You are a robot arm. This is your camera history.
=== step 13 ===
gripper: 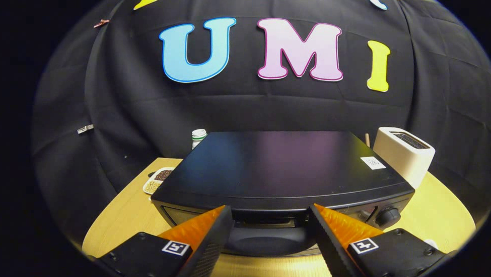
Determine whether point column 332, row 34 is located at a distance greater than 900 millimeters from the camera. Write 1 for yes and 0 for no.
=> 0
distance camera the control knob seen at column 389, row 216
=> 123 millimeters.
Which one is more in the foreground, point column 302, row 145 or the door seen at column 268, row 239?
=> The door seen at column 268, row 239.
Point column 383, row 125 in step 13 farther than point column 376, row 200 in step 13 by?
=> 515 millimeters.
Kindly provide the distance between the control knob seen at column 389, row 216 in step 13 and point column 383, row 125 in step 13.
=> 769 millimeters.
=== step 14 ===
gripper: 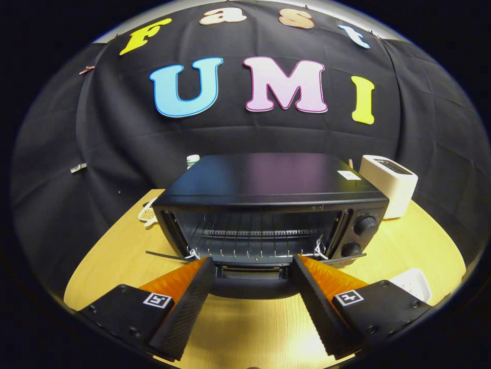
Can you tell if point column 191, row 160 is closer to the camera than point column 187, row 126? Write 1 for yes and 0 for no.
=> 1
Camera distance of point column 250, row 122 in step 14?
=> 647 millimeters.
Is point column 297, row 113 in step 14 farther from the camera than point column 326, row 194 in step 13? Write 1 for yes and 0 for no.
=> 1
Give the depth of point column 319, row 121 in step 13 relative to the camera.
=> 646 millimeters.
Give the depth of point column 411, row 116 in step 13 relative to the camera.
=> 599 millimeters.
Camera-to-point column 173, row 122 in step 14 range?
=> 628 millimeters.
